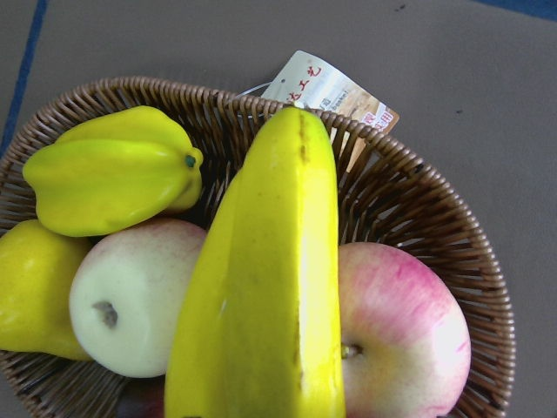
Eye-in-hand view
Q: Is the starfruit's width bigger than 0.091m? Yes or no?
A: No
Q: Length of the starfruit (longest side)?
A: Around 0.09m
Q: Give me the direct distance from the paper tag at [331, 91] to the pink-red apple at [409, 331].
A: Around 0.14m
Q: Which is nearer to the camera, would you say: the pink-red apple at [409, 331] or the pale apple at [131, 305]?
A: The pink-red apple
